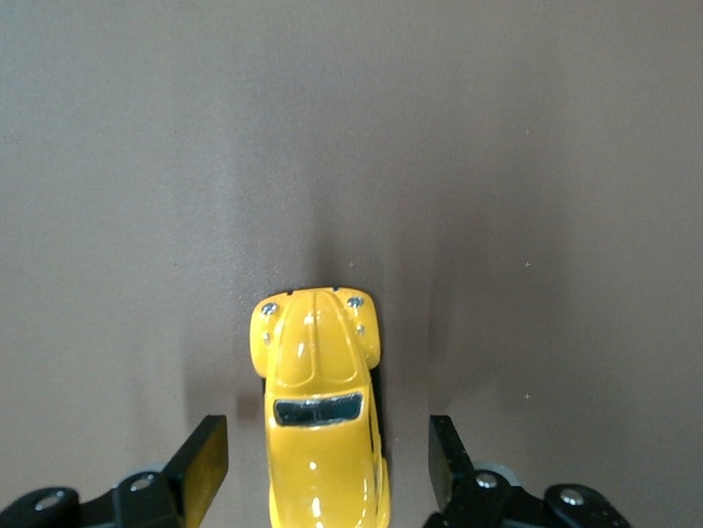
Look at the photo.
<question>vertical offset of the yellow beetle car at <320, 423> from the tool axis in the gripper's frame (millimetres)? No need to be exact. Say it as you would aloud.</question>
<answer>fourteen millimetres up</answer>
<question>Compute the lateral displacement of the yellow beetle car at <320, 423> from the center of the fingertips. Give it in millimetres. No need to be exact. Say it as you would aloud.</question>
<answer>one millimetre left</answer>
